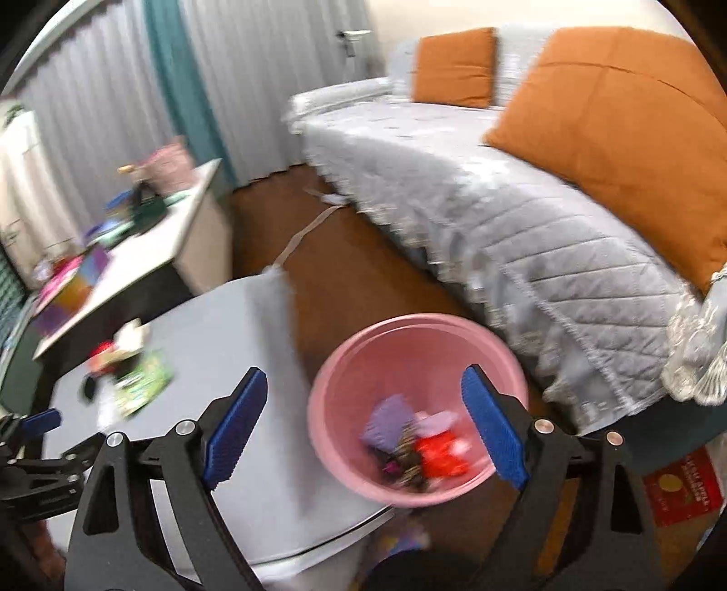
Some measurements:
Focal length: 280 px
Is it the point at (237, 208) or the point at (484, 167) that's farther from the camera?
the point at (237, 208)
I need to know if the point at (407, 136) is closer than 0.9 metres to the camera. (Y/N)
Y
Between the point at (441, 465) and the point at (229, 465), which is further from where the shot was taken?
the point at (441, 465)
which is nearer, the point at (441, 513) or the point at (361, 229)
the point at (441, 513)
how far between the point at (407, 136) and the point at (361, 229)
(in m) Roughly is fine.
around 0.53 metres
Between the point at (484, 167) and the point at (229, 465), what's the distance? (in m) Roughly is fine.
around 0.48 metres
